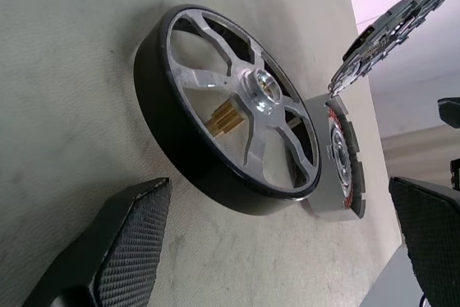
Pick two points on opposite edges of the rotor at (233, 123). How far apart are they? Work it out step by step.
Physical size ~ 7.9 cm
Opposite edges: (155, 27), (296, 201)
Apparent size = sqrt((296 - 155)**2 + (201 - 27)**2) = 224 px
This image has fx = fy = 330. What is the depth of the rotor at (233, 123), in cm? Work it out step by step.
Depth = focal length * physical size / apparent size = 330 * 7.9 / 224 = 11.6 cm
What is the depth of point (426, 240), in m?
0.08
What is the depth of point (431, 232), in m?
0.08
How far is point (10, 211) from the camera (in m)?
0.07
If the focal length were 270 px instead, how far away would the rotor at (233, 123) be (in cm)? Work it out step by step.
Depth = focal length * physical size / apparent size = 270 * 7.9 / 224 = 9.5 cm
